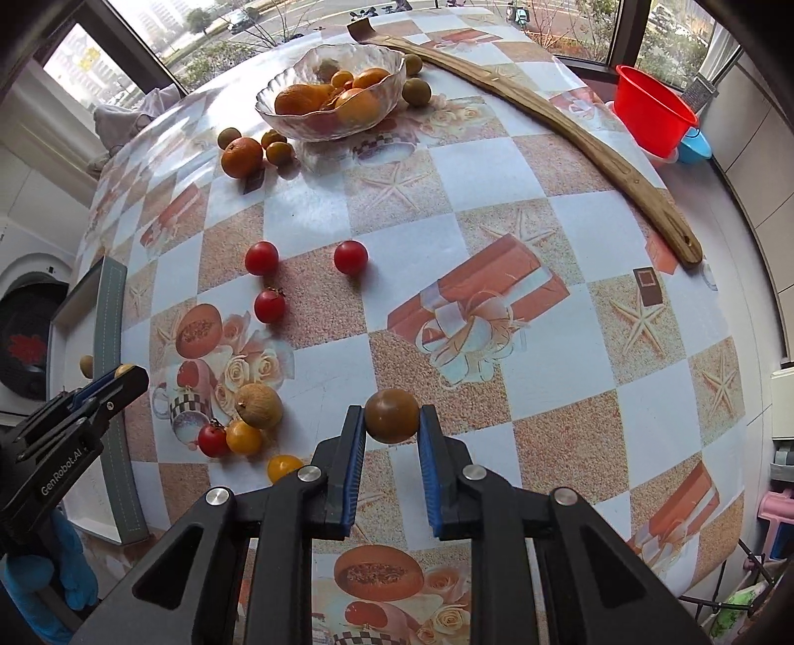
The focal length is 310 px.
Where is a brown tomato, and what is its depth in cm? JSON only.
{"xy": [391, 414], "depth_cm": 11.2}
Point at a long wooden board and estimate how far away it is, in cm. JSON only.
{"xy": [570, 134], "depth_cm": 16.2}
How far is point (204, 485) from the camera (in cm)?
17.1
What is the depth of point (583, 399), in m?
0.14
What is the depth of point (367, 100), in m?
0.16
